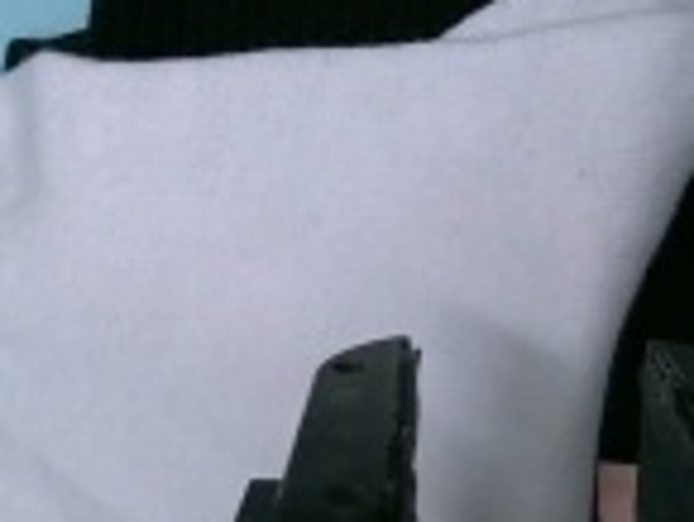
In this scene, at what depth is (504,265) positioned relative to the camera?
11.3 cm

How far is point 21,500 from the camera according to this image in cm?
15.3

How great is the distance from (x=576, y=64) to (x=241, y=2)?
60 mm

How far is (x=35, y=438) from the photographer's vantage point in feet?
0.485

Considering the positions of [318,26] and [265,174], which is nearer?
[265,174]

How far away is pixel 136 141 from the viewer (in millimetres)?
133

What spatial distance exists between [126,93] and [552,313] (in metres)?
0.060

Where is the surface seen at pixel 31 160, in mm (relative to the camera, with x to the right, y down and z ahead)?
(-42, -13, 145)

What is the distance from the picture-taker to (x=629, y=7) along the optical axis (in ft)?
0.373

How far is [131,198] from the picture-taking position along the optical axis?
0.133m

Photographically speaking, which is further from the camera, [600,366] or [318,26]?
[318,26]

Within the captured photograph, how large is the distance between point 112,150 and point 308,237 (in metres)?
0.029

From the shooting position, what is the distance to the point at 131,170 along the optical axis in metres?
0.133

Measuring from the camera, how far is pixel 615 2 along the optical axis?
0.114 meters

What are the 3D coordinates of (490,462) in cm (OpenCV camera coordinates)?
(1.4, 2.0, 10.2)

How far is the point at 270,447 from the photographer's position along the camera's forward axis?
120 mm

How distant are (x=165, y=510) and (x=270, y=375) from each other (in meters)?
0.027

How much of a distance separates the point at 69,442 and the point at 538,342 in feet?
0.226

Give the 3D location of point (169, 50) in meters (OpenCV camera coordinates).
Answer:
(-0.025, -0.030, 0.157)
